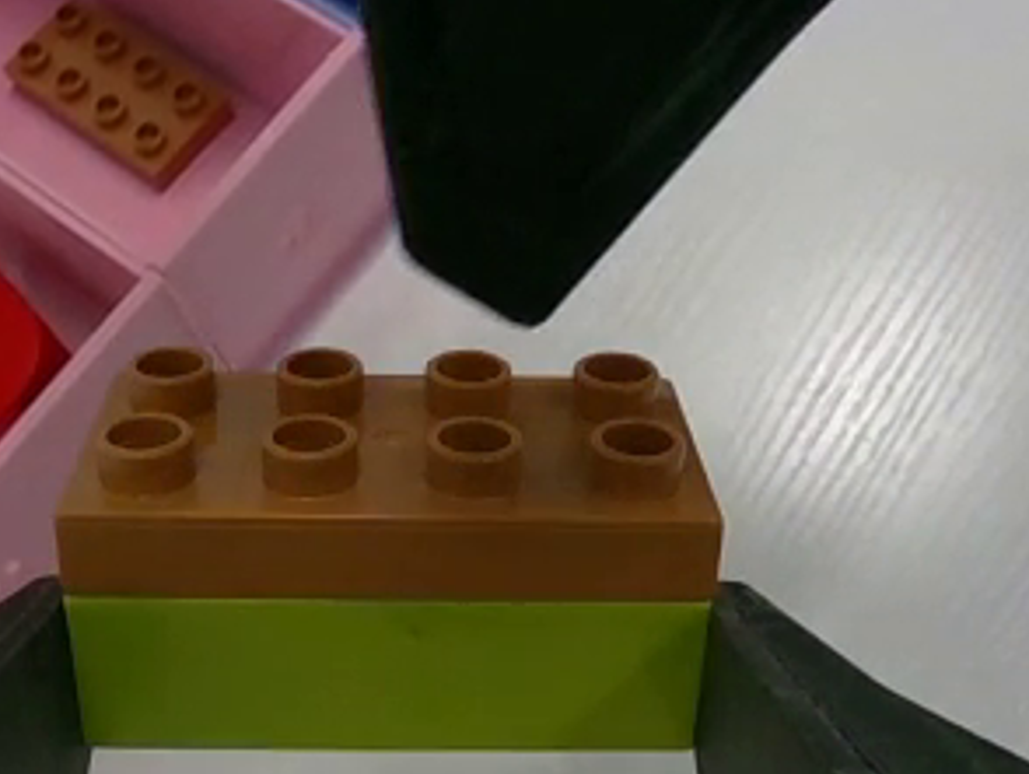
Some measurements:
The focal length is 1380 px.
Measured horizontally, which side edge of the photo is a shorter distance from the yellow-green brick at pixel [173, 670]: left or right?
Left.
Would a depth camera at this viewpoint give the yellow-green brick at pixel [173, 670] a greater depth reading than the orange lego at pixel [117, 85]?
No.
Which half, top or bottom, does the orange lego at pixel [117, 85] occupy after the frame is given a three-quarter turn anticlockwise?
Top.
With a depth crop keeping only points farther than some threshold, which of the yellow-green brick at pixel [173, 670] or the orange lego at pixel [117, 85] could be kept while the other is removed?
The orange lego.
